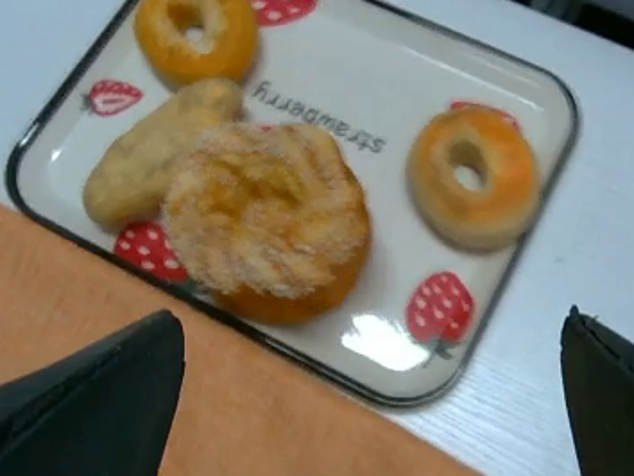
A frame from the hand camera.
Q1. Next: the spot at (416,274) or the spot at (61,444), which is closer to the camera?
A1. the spot at (61,444)

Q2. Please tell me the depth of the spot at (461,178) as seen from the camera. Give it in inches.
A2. roughly 17.6 inches

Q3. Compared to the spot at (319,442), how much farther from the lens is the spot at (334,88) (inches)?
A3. roughly 3.6 inches

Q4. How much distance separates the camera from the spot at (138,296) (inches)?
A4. roughly 18.7 inches

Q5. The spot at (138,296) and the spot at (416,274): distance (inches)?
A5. roughly 7.2 inches

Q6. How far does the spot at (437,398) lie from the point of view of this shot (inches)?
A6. roughly 16.9 inches

